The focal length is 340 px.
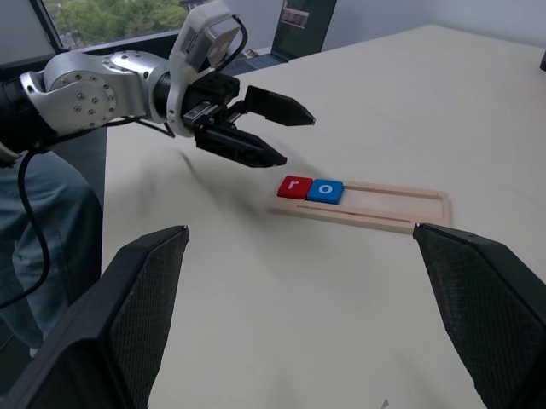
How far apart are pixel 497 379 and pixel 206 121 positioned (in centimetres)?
25.5

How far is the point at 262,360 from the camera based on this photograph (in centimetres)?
22.2

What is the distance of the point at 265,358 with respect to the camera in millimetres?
223

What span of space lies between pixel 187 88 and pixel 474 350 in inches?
10.92

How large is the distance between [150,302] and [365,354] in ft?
0.609

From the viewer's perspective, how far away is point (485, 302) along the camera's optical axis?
0.070 meters

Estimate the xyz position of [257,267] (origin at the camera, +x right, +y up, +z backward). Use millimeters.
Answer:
(-10, -55, -289)

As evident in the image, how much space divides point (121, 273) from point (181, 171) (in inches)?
14.27

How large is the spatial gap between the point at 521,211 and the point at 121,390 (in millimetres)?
349

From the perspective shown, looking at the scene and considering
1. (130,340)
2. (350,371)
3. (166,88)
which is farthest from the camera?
(166,88)

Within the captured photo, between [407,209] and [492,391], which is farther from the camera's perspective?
[407,209]

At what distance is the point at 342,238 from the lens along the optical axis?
302 millimetres

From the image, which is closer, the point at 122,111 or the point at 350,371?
the point at 350,371

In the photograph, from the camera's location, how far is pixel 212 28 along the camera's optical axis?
0.787 ft

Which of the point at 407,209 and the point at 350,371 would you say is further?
the point at 407,209

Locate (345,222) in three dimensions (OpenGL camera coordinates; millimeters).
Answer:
(72, -17, -313)

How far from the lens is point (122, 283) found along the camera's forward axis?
2.56 inches

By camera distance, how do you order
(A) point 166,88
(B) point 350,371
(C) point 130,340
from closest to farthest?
(C) point 130,340 < (B) point 350,371 < (A) point 166,88

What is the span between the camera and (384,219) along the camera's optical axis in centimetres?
30.4

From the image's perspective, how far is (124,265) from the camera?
0.232ft

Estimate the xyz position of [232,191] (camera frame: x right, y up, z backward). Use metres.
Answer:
(-0.040, 0.014, -0.375)

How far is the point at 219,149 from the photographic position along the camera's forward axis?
0.277 meters

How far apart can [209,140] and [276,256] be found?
116mm
